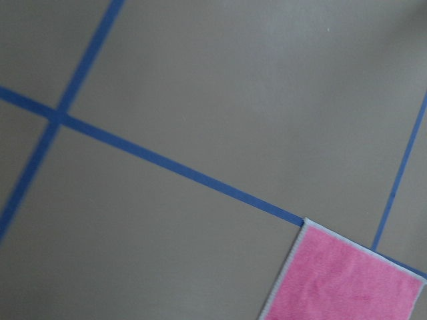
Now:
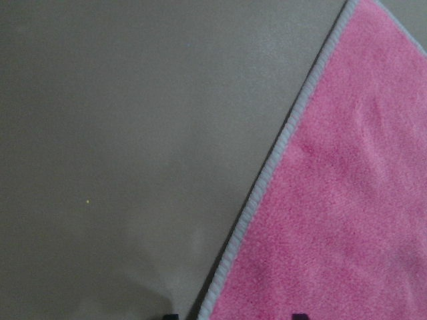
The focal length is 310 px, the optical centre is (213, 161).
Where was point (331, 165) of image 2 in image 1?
out of view
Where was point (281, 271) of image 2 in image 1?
out of view
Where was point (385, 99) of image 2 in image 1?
[321, 280]
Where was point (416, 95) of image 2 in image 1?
[343, 272]
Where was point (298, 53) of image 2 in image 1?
[269, 270]
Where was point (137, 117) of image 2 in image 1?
out of view
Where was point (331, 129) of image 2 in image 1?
[287, 307]
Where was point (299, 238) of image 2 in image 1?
out of view
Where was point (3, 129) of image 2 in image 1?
out of view
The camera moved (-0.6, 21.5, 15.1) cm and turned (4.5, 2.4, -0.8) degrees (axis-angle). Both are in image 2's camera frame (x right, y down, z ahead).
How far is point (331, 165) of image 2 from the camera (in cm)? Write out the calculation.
Match in image 1: out of view, so can't triangulate
Depth ≈ 19.2 cm
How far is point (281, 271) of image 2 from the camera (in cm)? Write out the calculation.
Match in image 1: out of view, so can't triangulate
Depth ≈ 17.5 cm
